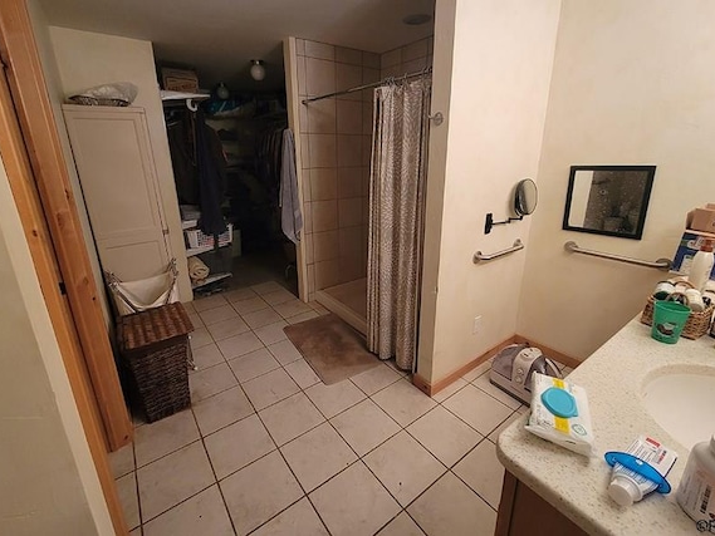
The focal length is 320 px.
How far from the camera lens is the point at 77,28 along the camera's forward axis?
2188mm

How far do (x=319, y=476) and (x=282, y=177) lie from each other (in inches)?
90.7

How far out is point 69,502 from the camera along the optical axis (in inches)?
28.5

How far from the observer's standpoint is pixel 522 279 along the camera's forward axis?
2298mm

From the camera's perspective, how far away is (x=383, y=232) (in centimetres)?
202

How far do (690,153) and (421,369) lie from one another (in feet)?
5.60

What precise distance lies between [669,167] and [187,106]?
11.0ft

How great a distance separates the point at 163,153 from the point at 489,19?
2.51 metres

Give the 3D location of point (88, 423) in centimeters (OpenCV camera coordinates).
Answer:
(-76, 44, 90)

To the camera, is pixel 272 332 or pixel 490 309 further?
pixel 272 332

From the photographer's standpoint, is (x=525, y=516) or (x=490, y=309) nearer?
(x=525, y=516)

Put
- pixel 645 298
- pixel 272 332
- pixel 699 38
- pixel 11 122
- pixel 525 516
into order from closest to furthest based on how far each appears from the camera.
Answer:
1. pixel 525 516
2. pixel 11 122
3. pixel 699 38
4. pixel 645 298
5. pixel 272 332

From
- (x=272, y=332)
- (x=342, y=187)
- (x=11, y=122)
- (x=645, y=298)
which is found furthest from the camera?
(x=342, y=187)

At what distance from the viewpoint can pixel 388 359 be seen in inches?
90.2

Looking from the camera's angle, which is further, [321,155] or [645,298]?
[321,155]

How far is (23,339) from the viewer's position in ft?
2.04

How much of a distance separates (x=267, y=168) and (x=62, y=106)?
166cm

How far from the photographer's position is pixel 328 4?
76.6 inches

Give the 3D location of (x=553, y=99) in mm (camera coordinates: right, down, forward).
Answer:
(1158, -997, 1922)

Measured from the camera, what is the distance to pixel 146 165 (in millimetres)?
2494

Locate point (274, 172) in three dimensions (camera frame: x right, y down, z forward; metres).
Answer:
(-0.83, -0.96, 3.22)

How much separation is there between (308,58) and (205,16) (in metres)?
0.83

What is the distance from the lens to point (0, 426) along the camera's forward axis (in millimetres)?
636
